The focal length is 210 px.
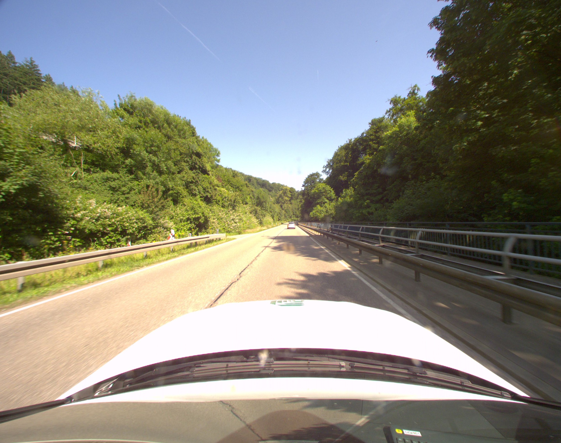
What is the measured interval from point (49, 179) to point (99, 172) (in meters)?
10.4

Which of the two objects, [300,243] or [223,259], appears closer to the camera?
[223,259]

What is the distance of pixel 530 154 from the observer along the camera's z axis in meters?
9.20

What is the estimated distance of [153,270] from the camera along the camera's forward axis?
6036mm

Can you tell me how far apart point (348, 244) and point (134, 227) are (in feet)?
44.7

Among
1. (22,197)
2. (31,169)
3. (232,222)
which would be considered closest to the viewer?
(31,169)

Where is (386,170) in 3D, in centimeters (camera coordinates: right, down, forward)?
(1816, -870, 3731)

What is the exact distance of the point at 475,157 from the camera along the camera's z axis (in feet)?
38.1

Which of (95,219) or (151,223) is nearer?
(95,219)

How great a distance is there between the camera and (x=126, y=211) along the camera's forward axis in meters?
14.4

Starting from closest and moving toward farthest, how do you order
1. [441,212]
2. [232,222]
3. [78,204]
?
1. [78,204]
2. [441,212]
3. [232,222]

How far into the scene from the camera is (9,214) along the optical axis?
829 cm

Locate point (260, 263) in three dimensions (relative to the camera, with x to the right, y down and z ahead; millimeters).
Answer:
(-765, 1364, 6762)

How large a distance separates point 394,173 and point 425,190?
16706mm

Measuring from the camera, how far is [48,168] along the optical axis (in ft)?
30.1

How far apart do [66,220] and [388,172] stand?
4179cm

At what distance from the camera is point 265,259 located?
7548mm

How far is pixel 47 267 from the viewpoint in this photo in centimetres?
566

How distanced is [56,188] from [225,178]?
106ft

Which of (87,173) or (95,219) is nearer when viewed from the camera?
(95,219)

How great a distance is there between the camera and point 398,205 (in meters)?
22.7

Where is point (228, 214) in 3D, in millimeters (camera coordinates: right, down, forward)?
(-8329, -820, 31099)

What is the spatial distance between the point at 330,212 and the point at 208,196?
4301 centimetres
